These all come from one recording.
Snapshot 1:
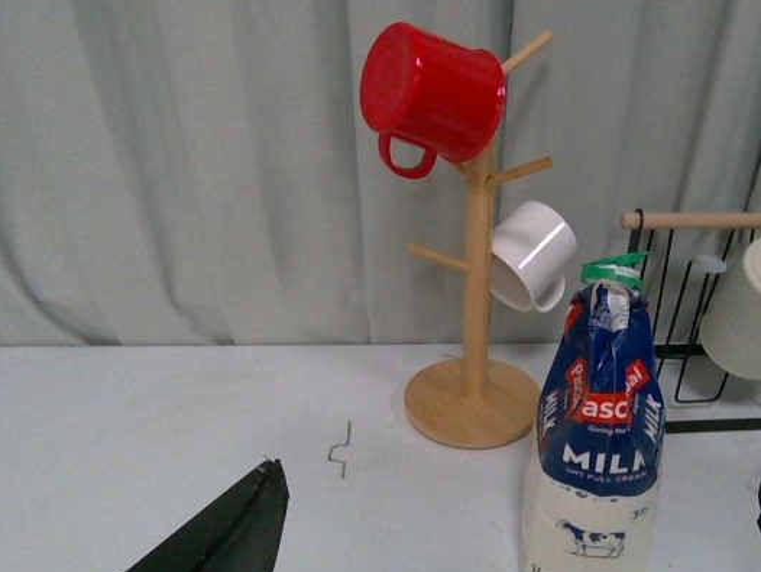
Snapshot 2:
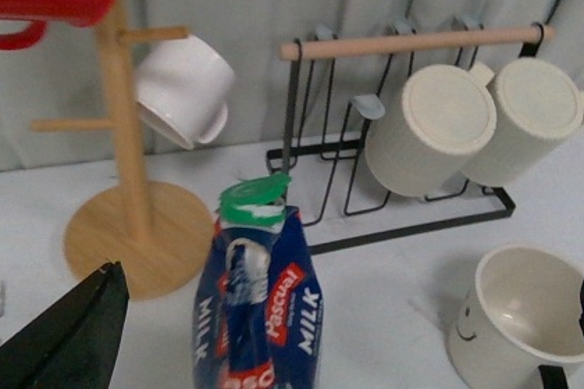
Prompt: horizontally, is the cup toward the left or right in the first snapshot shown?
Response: Right.

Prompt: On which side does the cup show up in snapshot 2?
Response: Right.

